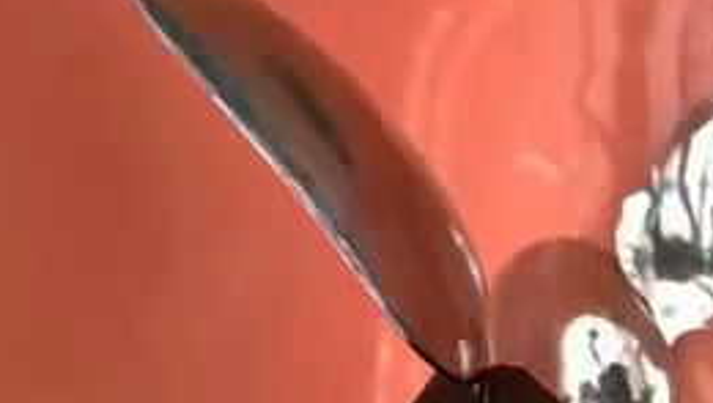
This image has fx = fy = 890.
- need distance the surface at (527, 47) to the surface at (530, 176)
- 2.9 centimetres
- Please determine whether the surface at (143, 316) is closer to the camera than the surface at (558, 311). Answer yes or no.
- yes
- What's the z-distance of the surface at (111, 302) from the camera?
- 14.3 centimetres
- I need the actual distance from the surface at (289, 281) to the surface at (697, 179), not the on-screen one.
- 8.8 centimetres
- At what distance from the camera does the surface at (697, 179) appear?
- 18.4 centimetres
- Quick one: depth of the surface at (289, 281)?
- 18.5 centimetres
